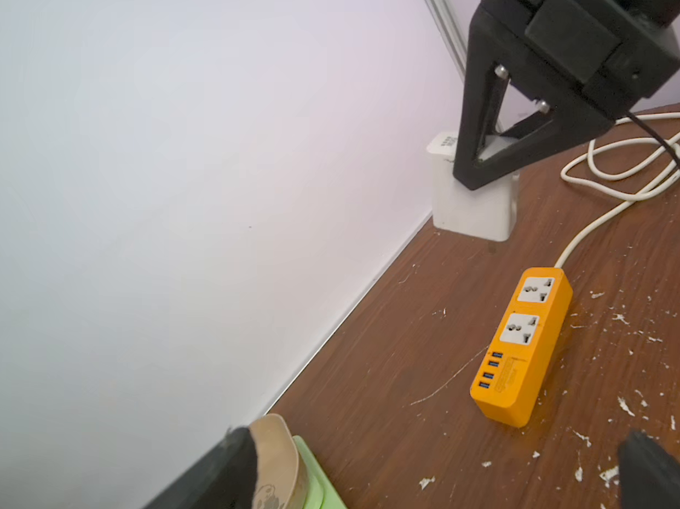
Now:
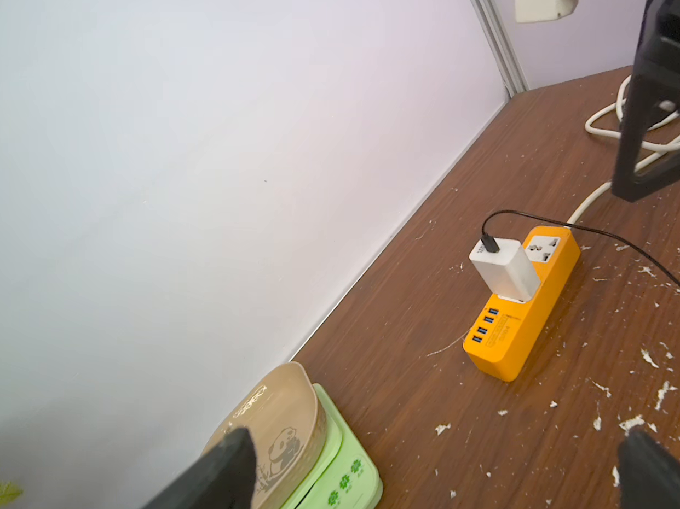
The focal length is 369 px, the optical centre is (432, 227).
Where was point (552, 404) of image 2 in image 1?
[535, 454]
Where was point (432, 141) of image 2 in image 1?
[415, 185]
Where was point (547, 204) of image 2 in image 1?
[525, 252]
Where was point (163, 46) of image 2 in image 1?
[154, 97]
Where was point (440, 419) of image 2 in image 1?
[424, 472]
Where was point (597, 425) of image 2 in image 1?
[578, 476]
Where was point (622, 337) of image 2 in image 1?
[599, 385]
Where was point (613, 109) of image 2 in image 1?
[585, 158]
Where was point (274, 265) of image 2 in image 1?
[255, 311]
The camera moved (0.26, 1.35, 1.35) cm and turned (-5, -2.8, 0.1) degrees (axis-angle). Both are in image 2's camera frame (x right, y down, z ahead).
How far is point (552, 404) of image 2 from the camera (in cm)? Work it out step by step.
Same point in image 1: (535, 454)
Lens distortion: small, but non-square pixels can throw off triangulation
Depth: about 30.3 cm
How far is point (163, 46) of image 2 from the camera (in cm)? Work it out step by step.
Same point in image 1: (154, 97)
Lens distortion: small, but non-square pixels can throw off triangulation
Depth: about 44.9 cm
